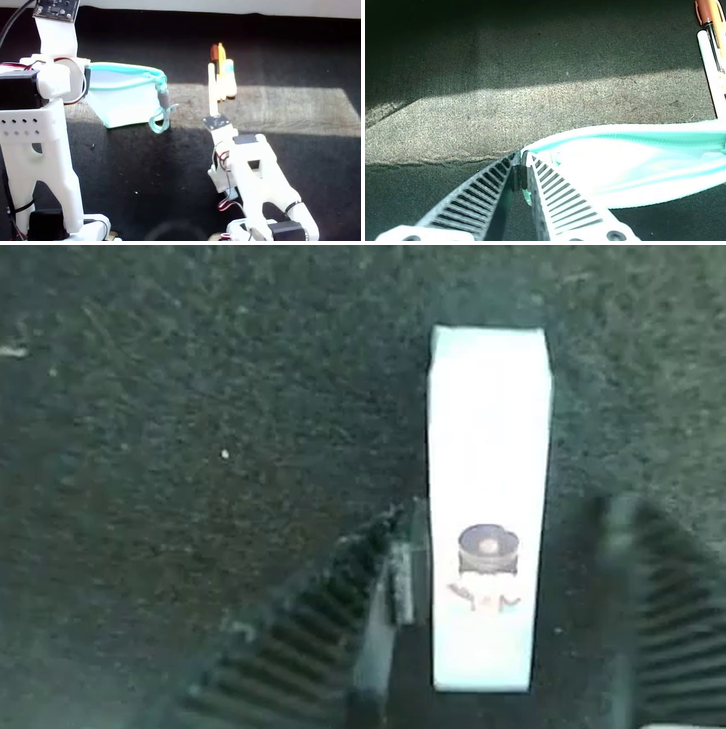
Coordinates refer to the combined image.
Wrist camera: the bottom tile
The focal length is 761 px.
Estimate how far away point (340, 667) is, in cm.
9.4
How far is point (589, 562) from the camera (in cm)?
13.9
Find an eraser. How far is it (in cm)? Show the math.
Pixel: (490, 509)
Edge pixels: (428, 509), (543, 509)
Size in pixels = 543 − 428 = 115 px
Physical size ≈ 1.7 cm
Depth = focal length × physical size ÷ size in pixels = 761 × 1.7 ÷ 115 = 11.2 cm
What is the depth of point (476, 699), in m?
0.16
